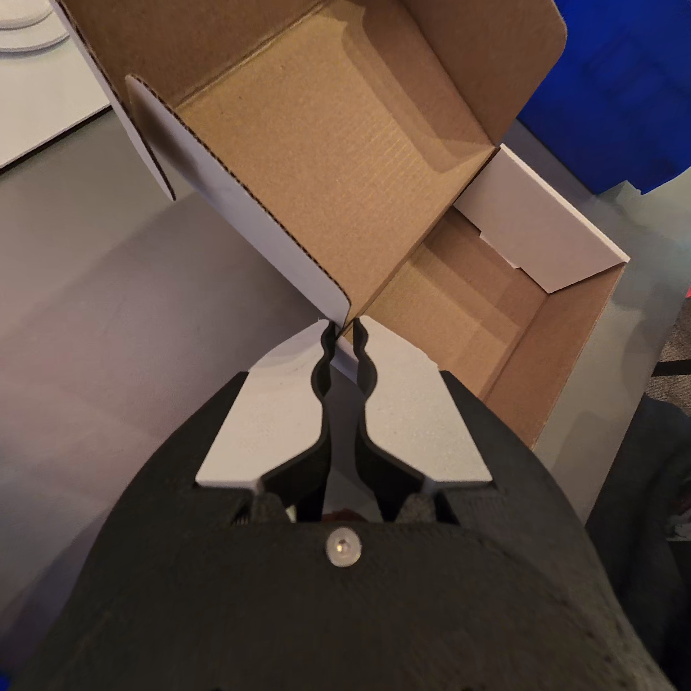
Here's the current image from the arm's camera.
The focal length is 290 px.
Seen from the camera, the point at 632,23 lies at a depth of 181 millimeters.
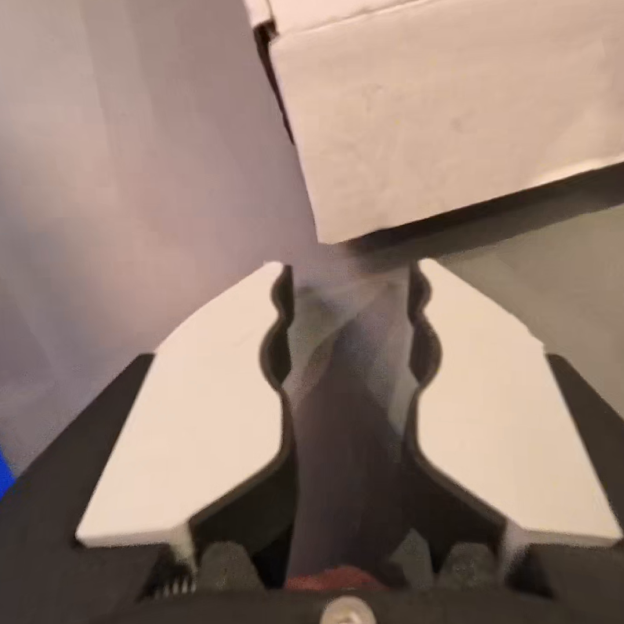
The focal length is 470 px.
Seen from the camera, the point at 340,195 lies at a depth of 121 millimeters.
